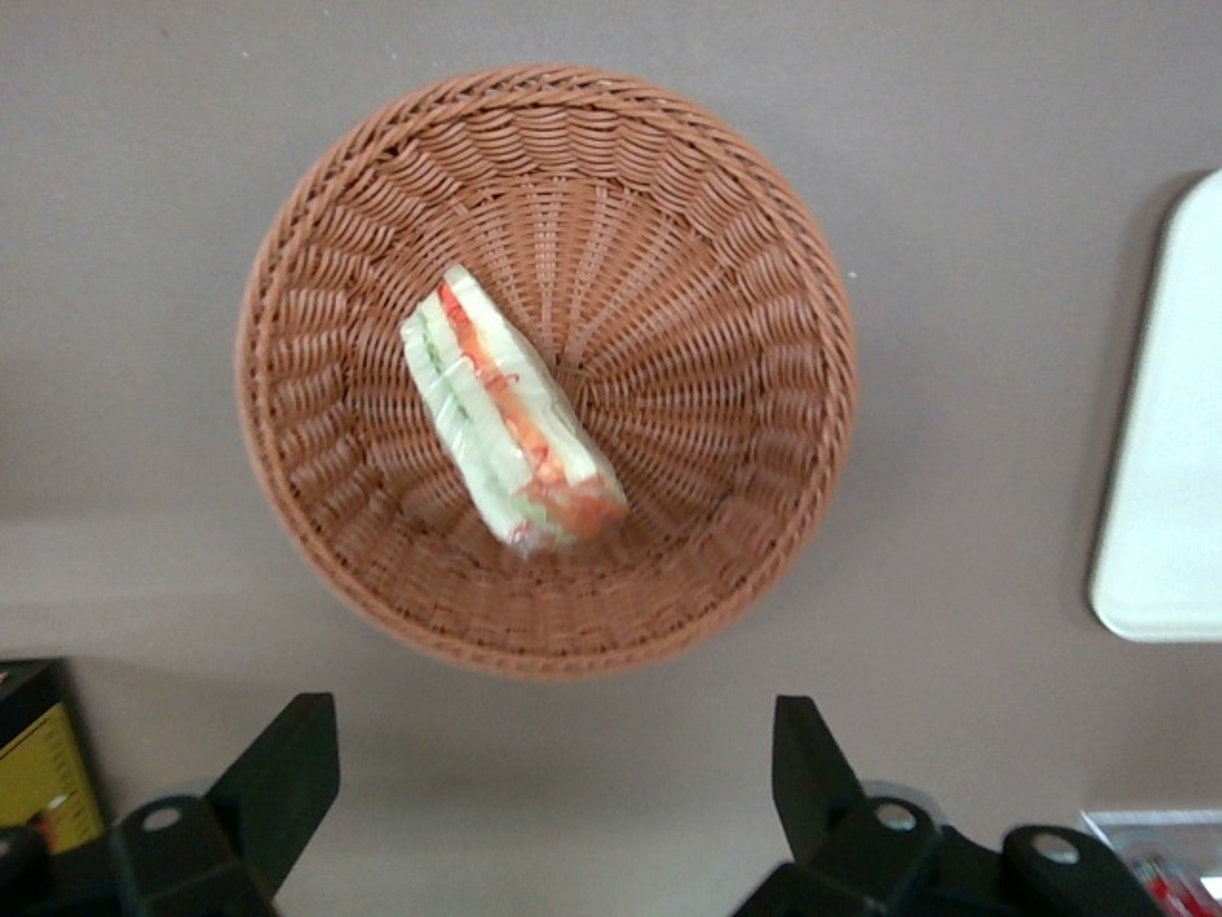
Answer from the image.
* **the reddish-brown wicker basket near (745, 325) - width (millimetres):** 287
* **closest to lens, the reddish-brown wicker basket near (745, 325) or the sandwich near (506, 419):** sandwich
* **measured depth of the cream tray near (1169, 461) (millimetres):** 417
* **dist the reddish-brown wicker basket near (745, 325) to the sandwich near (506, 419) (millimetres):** 150
